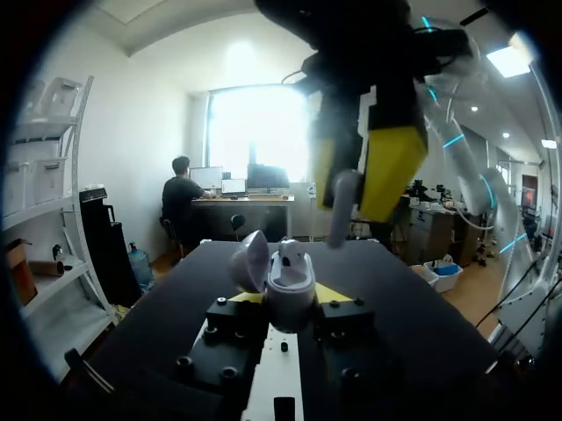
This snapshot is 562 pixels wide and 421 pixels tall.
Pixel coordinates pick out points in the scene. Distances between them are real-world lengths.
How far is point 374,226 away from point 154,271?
7.703 feet

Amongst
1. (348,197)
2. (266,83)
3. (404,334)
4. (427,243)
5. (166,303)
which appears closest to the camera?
(348,197)

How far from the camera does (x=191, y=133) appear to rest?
2.566m

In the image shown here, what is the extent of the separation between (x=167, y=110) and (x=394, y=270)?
2.928 m

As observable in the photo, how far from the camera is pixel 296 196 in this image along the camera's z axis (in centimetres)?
271.9

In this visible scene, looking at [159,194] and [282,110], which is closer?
[159,194]

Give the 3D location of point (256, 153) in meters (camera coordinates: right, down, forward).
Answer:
(-0.494, -0.926, 2.682)

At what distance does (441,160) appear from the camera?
2.444m

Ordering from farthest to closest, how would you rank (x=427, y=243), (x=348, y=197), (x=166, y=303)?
(x=427, y=243), (x=166, y=303), (x=348, y=197)

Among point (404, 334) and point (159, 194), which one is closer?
point (404, 334)

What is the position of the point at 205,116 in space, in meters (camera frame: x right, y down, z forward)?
(-1.386, -1.623, 2.503)

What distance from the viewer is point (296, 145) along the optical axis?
264.4 centimetres

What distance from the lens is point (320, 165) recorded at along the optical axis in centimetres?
8.9

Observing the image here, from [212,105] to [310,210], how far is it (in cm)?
239.2

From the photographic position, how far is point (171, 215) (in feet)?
5.570

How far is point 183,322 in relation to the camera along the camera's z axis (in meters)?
0.250

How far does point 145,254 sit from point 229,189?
138.9 centimetres

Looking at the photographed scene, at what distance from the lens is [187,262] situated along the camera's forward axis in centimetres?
48.4

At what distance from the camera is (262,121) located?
257.8cm

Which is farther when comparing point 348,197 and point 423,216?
point 423,216

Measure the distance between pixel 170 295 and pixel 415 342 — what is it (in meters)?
0.484

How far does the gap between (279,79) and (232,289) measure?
2922 mm

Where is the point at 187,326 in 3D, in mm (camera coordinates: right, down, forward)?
(-177, 195, 242)
